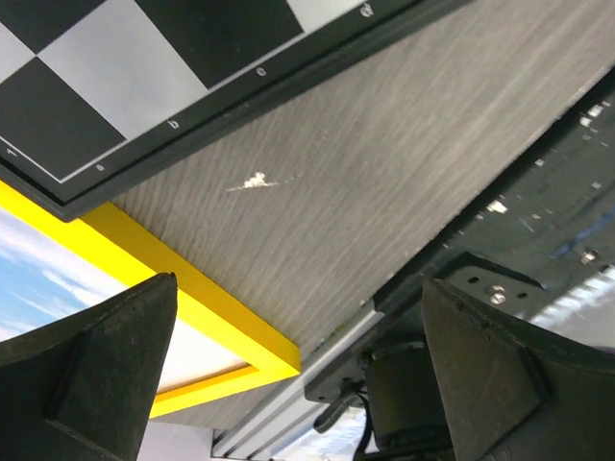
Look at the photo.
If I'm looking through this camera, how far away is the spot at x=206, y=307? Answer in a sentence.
The camera's distance to the spot at x=206, y=307 comes out to 226 millimetres.
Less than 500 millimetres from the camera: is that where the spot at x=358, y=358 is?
yes
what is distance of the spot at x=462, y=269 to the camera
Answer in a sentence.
The camera is separated from the spot at x=462, y=269 by 236 millimetres.
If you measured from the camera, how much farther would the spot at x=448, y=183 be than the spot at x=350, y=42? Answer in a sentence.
The spot at x=448, y=183 sits deeper in the scene than the spot at x=350, y=42, by 73 millimetres.
